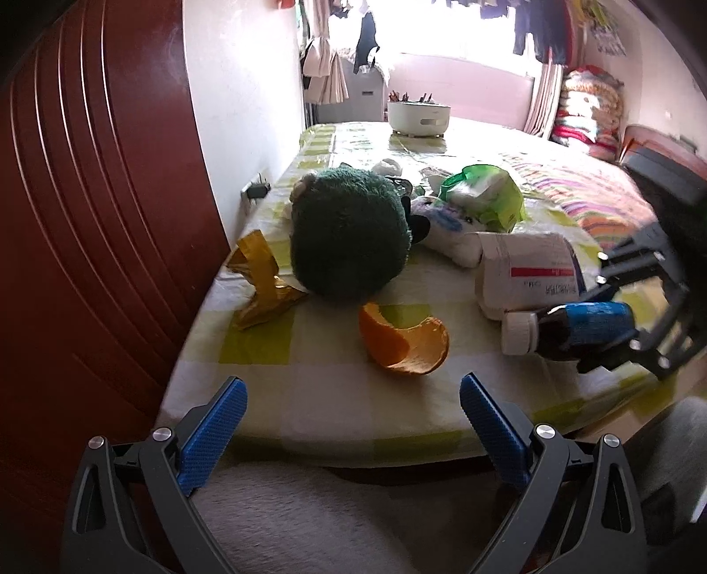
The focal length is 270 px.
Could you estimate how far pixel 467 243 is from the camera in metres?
0.236

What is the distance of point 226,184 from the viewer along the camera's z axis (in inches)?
23.36

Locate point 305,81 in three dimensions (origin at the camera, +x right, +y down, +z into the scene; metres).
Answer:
(-0.323, -1.459, 1.365)

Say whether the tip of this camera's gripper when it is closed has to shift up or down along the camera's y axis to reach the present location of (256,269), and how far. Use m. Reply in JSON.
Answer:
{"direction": "up", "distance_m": 0.056}

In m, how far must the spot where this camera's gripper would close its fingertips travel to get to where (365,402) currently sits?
0.044

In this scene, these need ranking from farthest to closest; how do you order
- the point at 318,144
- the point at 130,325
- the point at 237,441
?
1. the point at 318,144
2. the point at 130,325
3. the point at 237,441

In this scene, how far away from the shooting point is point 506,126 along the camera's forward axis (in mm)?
2157

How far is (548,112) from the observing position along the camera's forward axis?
173.2 centimetres

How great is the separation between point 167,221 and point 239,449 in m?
0.222

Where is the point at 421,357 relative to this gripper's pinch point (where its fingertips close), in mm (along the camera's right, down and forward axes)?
(42, 1, 31)

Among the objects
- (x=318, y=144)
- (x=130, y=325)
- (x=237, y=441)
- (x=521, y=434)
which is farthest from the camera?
(x=318, y=144)

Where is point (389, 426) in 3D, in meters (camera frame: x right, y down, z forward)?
(0.022, 0.076, 0.150)

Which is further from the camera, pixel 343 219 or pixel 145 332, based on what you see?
pixel 145 332

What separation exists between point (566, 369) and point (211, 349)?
28.6 centimetres

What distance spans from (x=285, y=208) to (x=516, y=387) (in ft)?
1.085

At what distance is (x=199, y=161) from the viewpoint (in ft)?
0.823

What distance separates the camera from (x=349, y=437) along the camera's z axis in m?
0.146

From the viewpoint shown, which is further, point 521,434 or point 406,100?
point 406,100

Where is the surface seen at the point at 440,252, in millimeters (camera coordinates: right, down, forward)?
(90, -49, 269)

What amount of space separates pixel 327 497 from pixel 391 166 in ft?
1.126

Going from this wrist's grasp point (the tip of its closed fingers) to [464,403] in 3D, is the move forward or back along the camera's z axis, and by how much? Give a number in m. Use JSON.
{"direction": "back", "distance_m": 0.028}

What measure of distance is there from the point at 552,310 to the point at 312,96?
193.1cm

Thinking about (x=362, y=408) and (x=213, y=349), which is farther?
(x=213, y=349)

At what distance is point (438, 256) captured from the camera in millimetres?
266

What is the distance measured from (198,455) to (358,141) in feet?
2.540

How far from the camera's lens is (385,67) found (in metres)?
1.571

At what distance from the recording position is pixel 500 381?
0.541 feet
